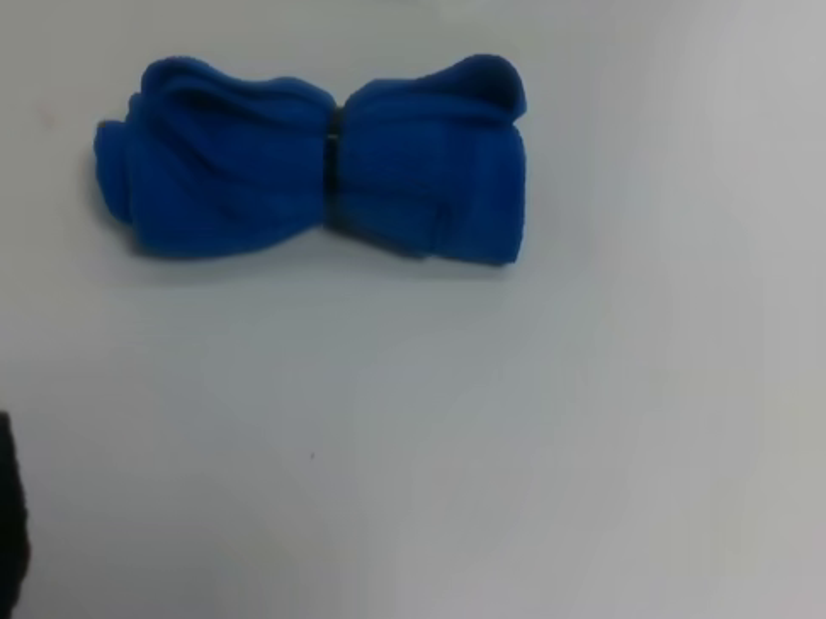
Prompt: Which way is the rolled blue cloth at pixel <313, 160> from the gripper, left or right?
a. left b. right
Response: a. left

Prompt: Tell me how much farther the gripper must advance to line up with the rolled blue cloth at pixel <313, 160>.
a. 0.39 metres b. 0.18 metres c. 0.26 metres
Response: c. 0.26 metres

